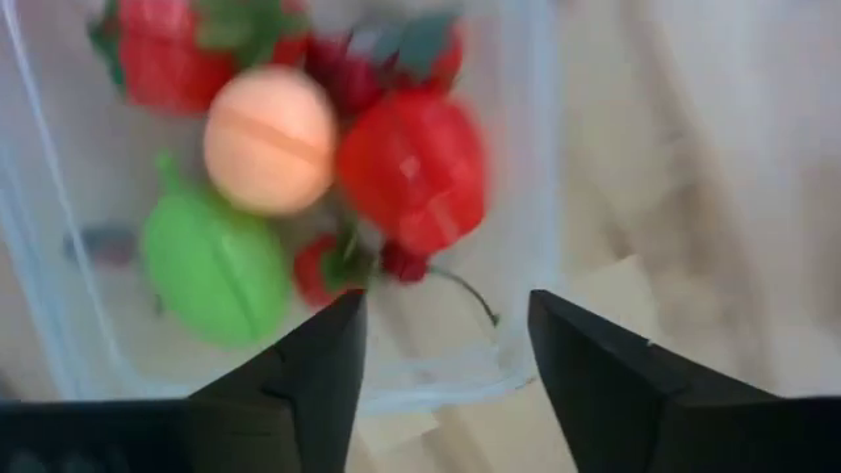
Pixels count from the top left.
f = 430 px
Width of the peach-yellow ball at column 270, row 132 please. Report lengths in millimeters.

44 mm

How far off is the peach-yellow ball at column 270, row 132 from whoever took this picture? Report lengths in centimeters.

14.2 cm

